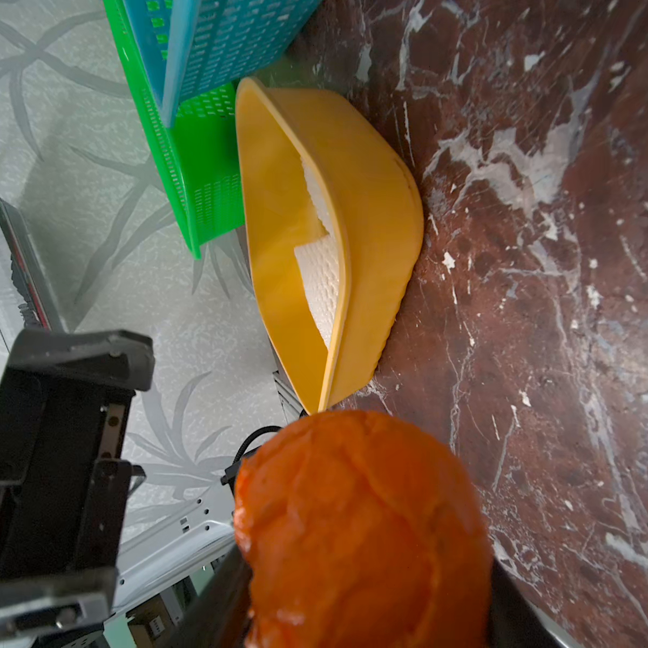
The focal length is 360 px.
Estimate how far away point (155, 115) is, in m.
0.615
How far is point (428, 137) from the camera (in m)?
0.196
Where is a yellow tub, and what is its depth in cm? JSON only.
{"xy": [291, 122], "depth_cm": 18.8}
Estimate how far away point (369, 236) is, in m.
0.187
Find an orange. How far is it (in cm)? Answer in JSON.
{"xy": [363, 530], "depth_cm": 6.4}
